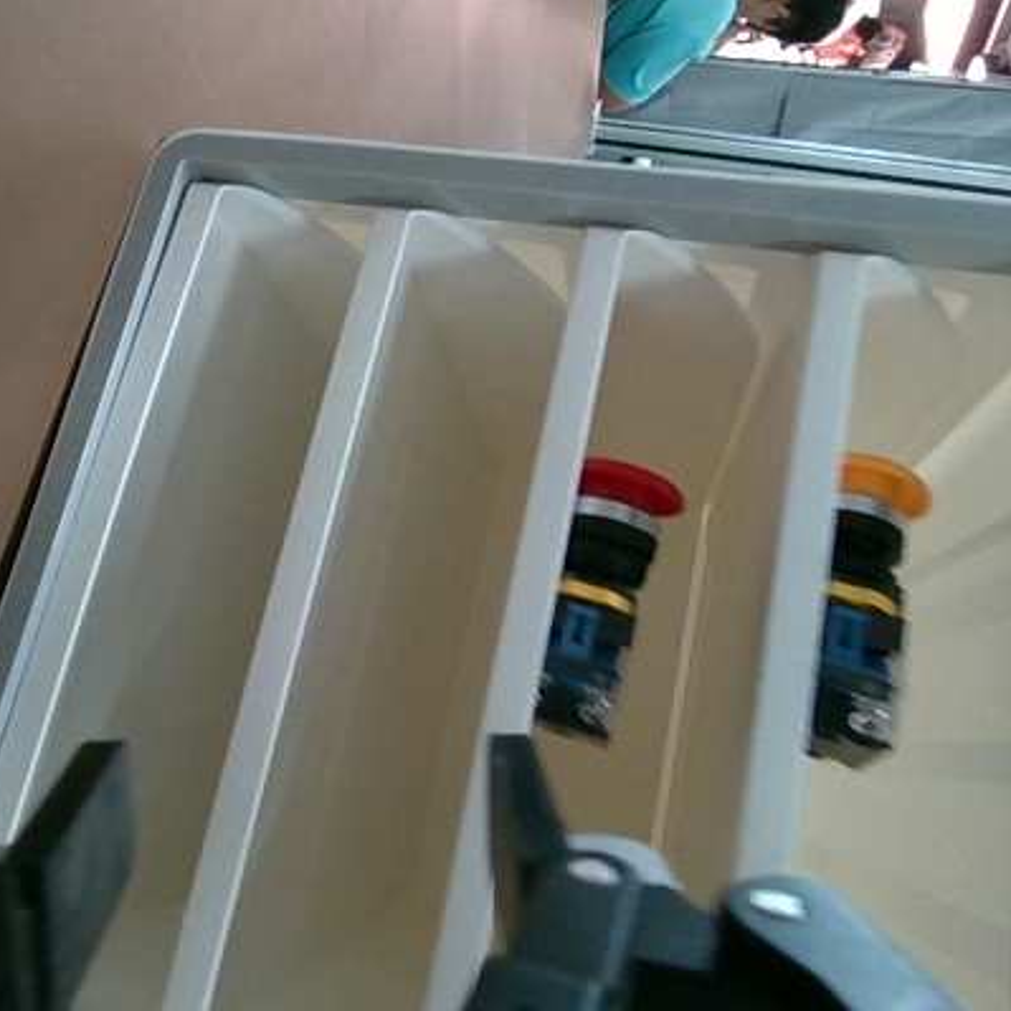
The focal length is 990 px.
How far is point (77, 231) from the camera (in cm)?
29.9
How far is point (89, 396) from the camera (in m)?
0.302
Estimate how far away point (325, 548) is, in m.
0.281
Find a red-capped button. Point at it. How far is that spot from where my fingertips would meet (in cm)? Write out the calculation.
Where the fingertips would meet: pixel (311, 785), depth ≈ 16.4 cm
Red-capped button: pixel (606, 606), depth ≈ 26.7 cm
Ahead = object depth − fingertip depth = 26.7 − 16.4 = 10.3 cm
Right of the fingertips ≈ 7.4 cm
Down from the fingertips ≈ -1.0 cm
Distance = √(ahead² + right² + down²) = √(10.3² + 7.4² + (-1.0)²) = 12.7 cm
